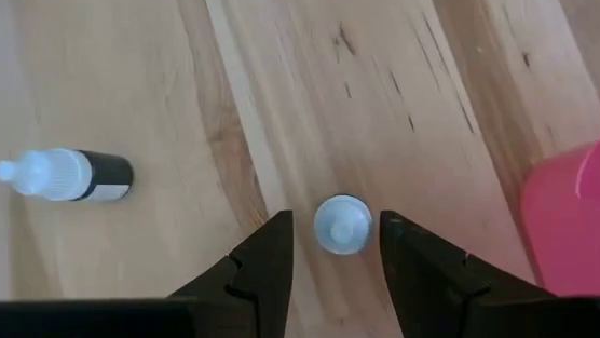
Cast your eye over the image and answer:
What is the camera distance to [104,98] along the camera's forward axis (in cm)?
15.4

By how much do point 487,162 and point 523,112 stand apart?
0.02 metres

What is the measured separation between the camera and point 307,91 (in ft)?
0.46

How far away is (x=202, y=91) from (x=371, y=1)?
7.9 cm

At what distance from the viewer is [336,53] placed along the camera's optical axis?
0.462ft

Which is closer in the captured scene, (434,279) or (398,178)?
(434,279)

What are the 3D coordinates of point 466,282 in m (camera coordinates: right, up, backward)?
(0.030, -0.020, -0.062)

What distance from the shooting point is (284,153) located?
14.1 cm

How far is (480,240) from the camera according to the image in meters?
0.13

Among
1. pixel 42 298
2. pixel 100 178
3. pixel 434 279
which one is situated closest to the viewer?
pixel 434 279

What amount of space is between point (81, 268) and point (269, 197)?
87 millimetres

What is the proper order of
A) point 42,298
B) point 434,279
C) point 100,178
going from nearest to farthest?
point 434,279 → point 100,178 → point 42,298

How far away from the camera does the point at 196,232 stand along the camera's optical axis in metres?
0.14

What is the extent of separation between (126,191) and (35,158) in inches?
1.65

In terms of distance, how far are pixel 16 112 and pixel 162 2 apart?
0.08m

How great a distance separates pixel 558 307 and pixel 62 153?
0.14 meters

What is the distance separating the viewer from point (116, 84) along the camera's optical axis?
153 millimetres

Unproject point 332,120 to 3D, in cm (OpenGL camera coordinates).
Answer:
(1.3, 1.9, -13.9)

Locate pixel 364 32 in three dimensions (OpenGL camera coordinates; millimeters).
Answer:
(26, 55, -140)

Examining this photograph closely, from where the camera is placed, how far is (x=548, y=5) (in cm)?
13.0

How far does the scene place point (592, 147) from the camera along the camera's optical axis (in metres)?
0.08

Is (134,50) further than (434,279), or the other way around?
(134,50)

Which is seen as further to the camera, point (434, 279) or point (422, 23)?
point (422, 23)
